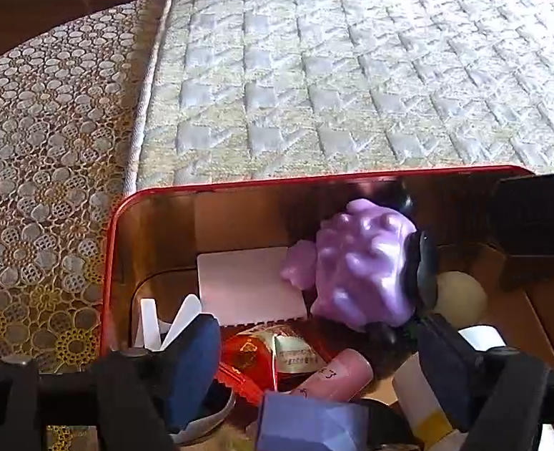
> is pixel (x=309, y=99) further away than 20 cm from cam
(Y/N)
Y
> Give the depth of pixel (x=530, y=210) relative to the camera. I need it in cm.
about 10.8 cm
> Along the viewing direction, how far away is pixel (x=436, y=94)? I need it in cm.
about 36.4 cm
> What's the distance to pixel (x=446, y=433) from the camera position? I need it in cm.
about 15.9 cm
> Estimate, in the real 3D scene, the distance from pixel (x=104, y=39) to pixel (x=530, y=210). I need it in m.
about 0.389 m
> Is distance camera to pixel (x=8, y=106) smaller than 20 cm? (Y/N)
N
